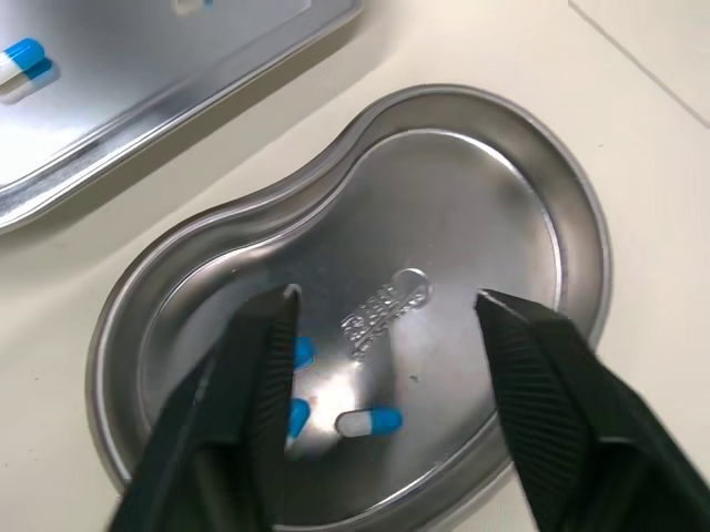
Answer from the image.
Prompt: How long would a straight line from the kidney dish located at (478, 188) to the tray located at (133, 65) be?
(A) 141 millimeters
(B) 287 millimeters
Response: A

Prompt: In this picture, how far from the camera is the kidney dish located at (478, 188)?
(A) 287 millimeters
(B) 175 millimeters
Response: B

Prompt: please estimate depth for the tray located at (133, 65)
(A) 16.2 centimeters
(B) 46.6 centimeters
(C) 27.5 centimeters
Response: A

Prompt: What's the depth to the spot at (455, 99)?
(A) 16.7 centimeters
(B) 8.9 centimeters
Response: A

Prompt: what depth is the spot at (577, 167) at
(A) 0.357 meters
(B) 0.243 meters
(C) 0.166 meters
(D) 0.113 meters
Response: C

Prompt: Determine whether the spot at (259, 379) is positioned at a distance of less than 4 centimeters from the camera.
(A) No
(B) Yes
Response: A

